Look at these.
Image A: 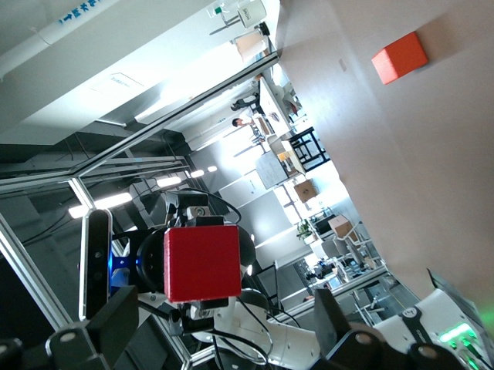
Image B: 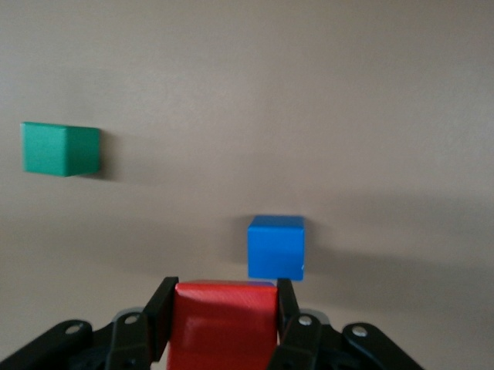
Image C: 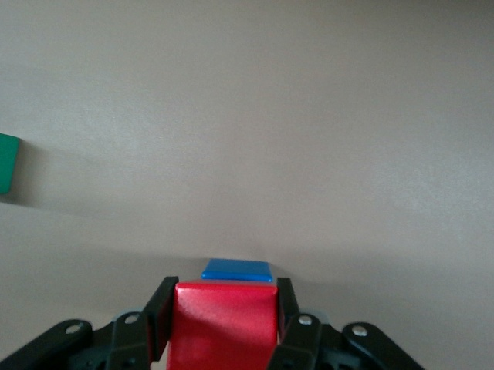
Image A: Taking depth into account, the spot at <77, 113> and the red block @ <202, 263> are 12 feet apart.
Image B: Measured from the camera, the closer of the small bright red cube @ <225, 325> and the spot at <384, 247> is the small bright red cube @ <225, 325>.
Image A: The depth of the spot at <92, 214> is 1 foot.
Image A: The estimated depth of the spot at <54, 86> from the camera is 9 feet.
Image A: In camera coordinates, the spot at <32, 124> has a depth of 10 feet.
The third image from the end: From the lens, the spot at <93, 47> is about 9 feet away.
